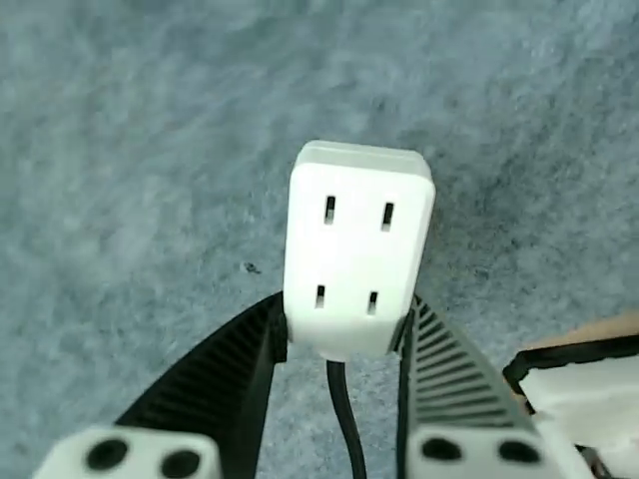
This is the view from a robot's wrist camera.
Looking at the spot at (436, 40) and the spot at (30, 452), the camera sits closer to the spot at (436, 40).
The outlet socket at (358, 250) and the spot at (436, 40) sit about 6.0cm from each other.
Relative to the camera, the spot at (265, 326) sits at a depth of 11.5cm.
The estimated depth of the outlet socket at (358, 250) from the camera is 10.8cm.
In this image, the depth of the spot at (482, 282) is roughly 16.8cm.
